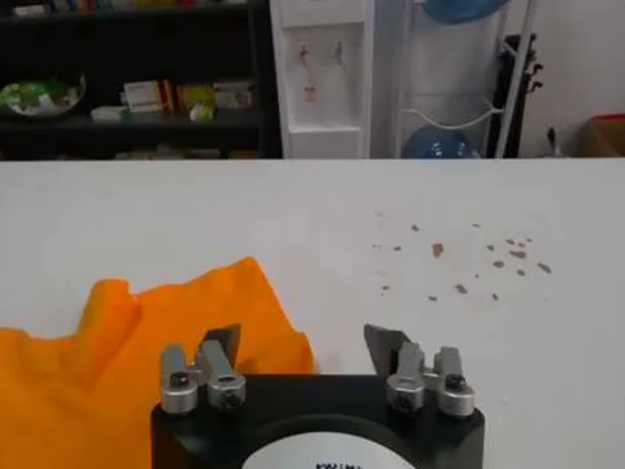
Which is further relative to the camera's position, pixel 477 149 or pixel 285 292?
pixel 477 149

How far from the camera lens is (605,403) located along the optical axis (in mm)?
225

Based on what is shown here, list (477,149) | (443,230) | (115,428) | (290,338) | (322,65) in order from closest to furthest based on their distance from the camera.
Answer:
(115,428)
(290,338)
(443,230)
(322,65)
(477,149)

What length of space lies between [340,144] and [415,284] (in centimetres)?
117.0

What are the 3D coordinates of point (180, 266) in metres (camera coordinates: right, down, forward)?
(-0.105, 0.026, 0.325)

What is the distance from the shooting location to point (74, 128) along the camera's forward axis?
5.143ft

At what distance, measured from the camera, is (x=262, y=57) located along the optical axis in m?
1.357

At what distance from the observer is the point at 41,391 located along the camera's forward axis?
235 mm

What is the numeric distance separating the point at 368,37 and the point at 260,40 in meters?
0.347

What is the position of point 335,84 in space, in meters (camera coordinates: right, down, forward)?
(0.069, -0.468, 1.333)

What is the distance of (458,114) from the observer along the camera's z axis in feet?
5.544

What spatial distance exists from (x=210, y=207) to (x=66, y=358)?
18.7 centimetres

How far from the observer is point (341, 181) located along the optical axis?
0.423m

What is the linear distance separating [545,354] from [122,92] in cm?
176.4

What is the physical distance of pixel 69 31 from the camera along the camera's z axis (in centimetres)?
160.4

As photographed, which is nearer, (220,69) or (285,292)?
(285,292)

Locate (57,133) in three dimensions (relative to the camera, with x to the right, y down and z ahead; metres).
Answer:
(-0.997, -0.395, 1.578)

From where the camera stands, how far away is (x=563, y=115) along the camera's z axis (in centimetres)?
167.0

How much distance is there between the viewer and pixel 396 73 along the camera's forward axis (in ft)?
5.357

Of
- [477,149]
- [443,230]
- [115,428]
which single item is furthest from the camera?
[477,149]

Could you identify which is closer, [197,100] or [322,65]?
[322,65]

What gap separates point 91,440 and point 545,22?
5.851ft

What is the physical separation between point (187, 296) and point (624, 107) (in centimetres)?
189.3
